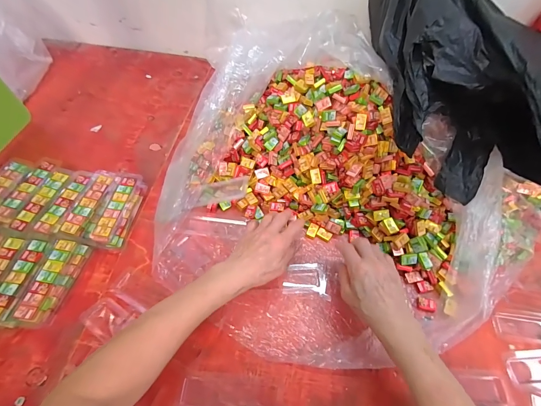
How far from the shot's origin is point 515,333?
0.42 metres

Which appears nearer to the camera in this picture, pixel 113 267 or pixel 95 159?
pixel 113 267

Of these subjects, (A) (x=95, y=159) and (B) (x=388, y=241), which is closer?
(B) (x=388, y=241)

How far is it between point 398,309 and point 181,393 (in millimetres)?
303

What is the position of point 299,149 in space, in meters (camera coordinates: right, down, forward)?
(0.052, -0.096, 0.510)

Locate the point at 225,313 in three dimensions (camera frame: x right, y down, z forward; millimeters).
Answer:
(-69, 169, 434)

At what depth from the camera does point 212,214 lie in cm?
53.5

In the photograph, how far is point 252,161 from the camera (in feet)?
1.71

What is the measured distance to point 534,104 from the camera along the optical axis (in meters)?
0.36

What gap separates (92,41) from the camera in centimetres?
85.3

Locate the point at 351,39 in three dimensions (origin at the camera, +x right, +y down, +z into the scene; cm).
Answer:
(15.8, -31.7, 55.2)

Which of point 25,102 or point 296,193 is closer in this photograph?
point 296,193

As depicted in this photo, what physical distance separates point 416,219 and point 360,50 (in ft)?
1.05

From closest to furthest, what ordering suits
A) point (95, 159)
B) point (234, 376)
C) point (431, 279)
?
point (234, 376), point (431, 279), point (95, 159)

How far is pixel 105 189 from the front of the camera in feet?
1.71

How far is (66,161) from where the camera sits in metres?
0.60

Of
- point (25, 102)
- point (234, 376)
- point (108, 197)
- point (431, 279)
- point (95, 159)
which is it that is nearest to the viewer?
point (234, 376)

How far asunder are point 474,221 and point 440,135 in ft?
0.51

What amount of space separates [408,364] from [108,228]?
0.48m

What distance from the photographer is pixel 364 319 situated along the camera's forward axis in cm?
35.9

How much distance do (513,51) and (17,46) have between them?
1.03m

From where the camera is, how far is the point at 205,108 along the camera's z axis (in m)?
0.51

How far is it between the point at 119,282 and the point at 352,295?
361 mm
